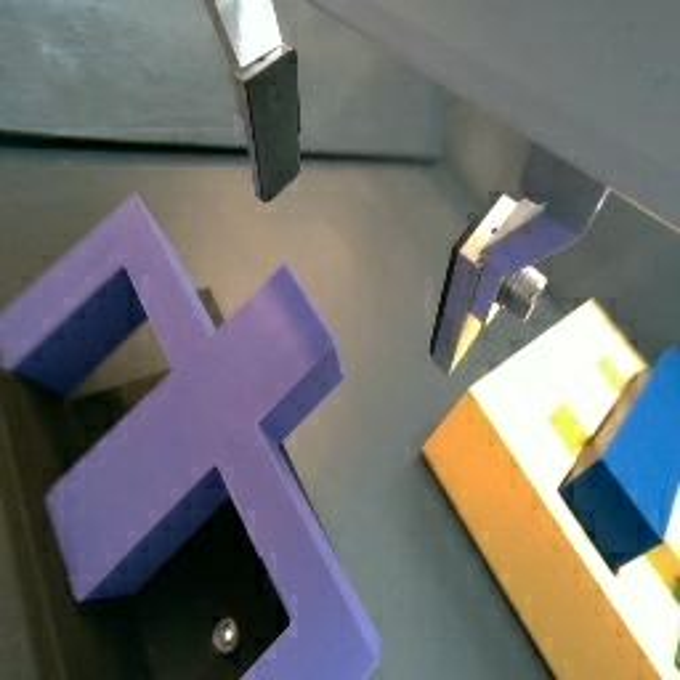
Is it the surface at x=248, y=296 or the surface at x=317, y=336 that's farther from the camera?

The surface at x=248, y=296.

How much distance separates the camera from the surface at x=405, y=301?

34.9 cm.

what depth is the surface at x=503, y=322 at

41.1 cm.

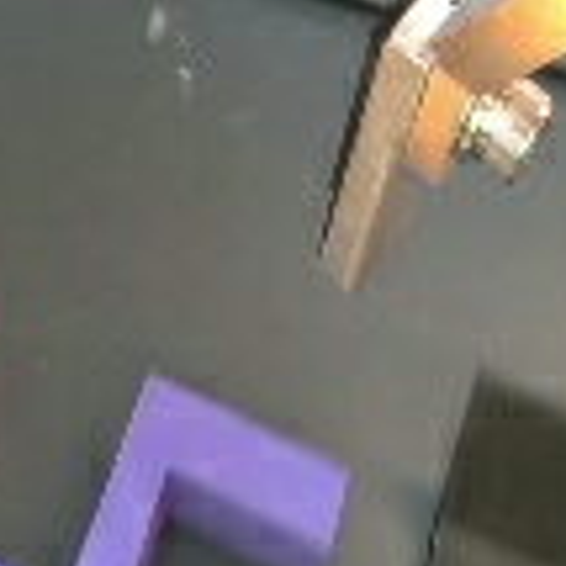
How much distance separates the camera from the surface at x=182, y=341?

31.4 cm.

what depth is the surface at x=66, y=341 at

30.7 cm.

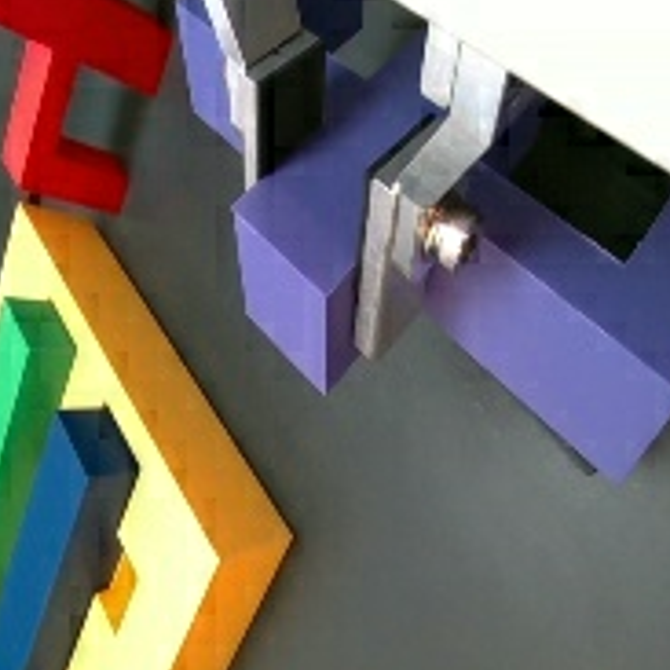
How much distance separates the camera from the surface at x=283, y=140?

15.5 cm.

what depth is the surface at x=137, y=624 at

26.7 cm.

